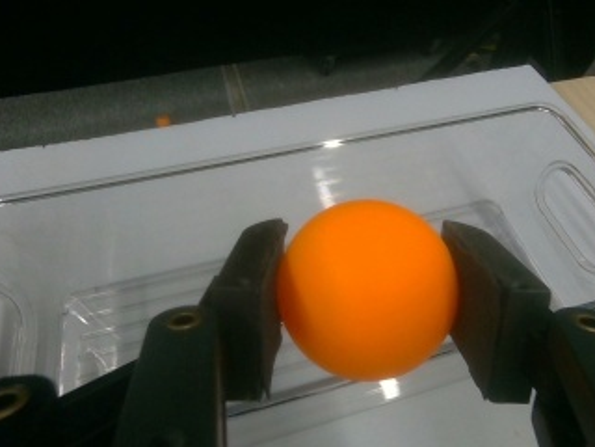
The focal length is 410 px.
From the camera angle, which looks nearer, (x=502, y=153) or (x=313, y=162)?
(x=502, y=153)

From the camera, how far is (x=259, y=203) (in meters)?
0.242

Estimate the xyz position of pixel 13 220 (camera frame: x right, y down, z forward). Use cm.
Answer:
(-11.1, -0.1, 16.6)

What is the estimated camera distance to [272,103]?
1.260 m

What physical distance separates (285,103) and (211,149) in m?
1.042

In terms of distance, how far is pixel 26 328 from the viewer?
6.96 inches

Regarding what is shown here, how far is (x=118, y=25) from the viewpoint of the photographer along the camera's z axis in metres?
1.112

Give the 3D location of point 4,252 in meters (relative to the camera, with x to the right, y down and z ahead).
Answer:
(-0.117, 0.012, 0.169)

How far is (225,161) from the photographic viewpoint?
0.168 m

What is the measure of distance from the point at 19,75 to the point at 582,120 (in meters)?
1.383

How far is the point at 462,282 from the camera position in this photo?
0.250ft

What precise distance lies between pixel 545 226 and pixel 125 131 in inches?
46.71

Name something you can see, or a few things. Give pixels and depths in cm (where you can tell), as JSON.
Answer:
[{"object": "clear tray", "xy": [581, 218]}, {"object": "orange ball", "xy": [365, 285], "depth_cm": 6.8}]

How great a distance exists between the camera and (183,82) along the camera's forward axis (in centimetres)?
129.8

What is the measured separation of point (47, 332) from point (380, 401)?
0.160 metres

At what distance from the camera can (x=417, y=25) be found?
1.261m

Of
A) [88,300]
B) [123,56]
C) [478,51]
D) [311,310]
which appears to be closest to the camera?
[311,310]

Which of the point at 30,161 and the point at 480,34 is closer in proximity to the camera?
the point at 30,161
